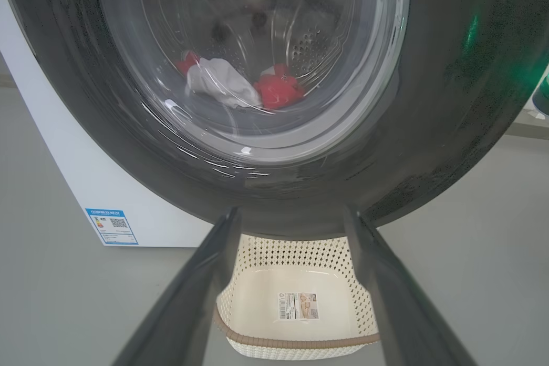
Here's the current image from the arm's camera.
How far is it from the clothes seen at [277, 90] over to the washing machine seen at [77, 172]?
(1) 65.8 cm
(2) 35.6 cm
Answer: 2
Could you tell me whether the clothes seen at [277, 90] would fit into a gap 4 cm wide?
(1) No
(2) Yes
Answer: 1
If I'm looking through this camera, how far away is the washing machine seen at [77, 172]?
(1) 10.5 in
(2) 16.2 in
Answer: 2
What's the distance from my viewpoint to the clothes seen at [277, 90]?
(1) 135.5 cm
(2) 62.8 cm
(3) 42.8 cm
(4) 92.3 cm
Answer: 3
